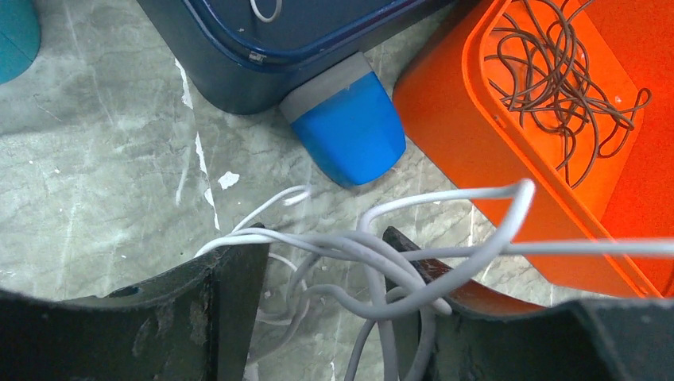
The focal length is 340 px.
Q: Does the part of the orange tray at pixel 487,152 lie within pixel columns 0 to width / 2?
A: No.
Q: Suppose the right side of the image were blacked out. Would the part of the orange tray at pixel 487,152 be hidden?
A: Yes.
